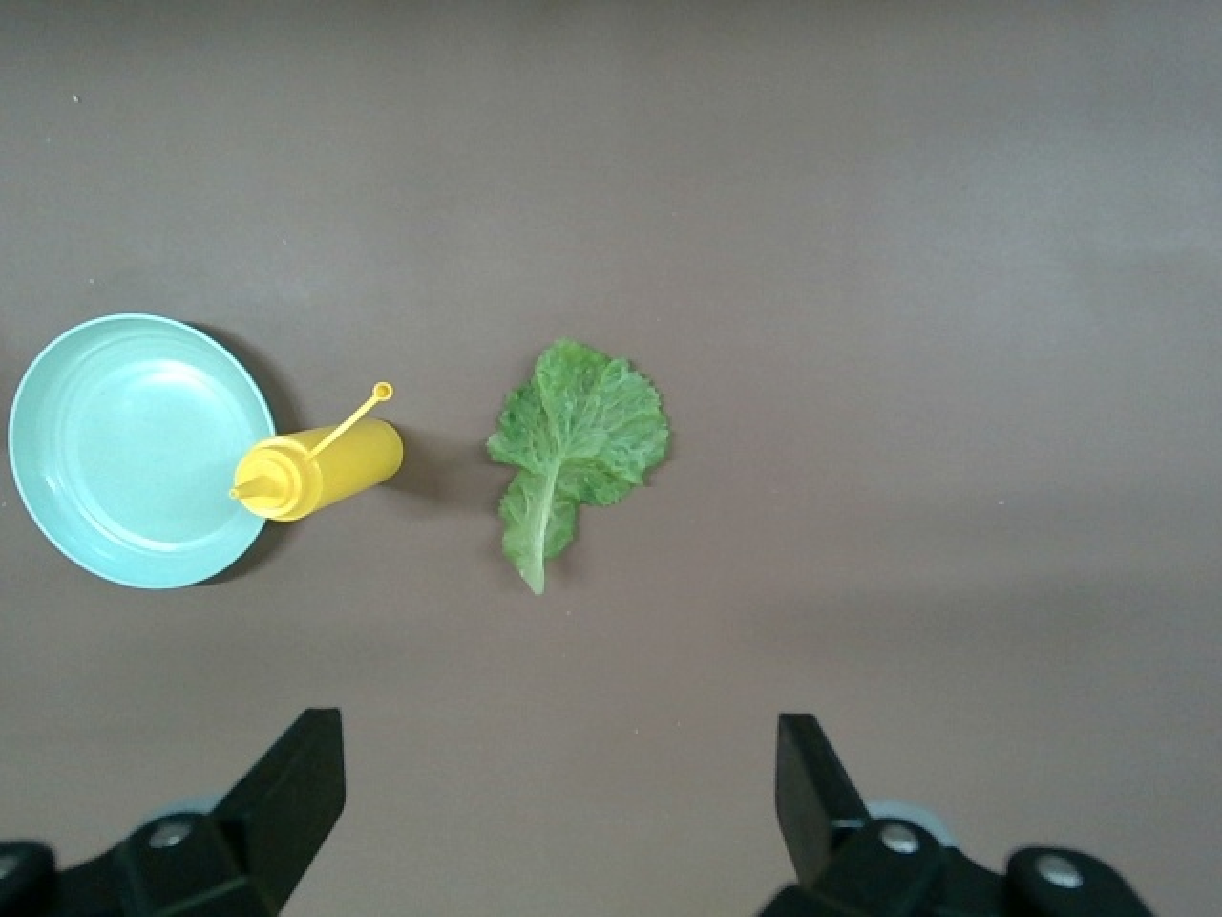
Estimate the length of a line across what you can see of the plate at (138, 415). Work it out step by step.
True span: about 19.8 cm
Edge pixels: (122, 583), (155, 316)
Span in the image = sqrt((155 - 122)^2 + (583 - 316)^2) = 269 px
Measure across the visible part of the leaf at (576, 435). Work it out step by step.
True span: about 14.1 cm
Edge pixels: (500, 516), (637, 372)
Span in the image = sqrt((637 - 500)^2 + (516 - 372)^2) = 199 px
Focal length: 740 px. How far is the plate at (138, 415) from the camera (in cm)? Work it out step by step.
Distance from the camera = focal length * true span / span in the image = 740 * 19.8 / 269 = 54.5 cm
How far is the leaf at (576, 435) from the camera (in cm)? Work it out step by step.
Distance from the camera = focal length * true span / span in the image = 740 * 14.1 / 199 = 52.4 cm
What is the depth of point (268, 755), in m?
0.128
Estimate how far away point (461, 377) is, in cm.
53.2
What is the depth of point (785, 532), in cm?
53.7
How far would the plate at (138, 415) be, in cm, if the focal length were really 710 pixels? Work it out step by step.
Distance from the camera = focal length * true span / span in the image = 710 * 19.8 / 269 = 52.3 cm
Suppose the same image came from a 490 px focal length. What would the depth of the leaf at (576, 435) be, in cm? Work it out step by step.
Distance from the camera = focal length * true span / span in the image = 490 * 14.1 / 199 = 34.7 cm
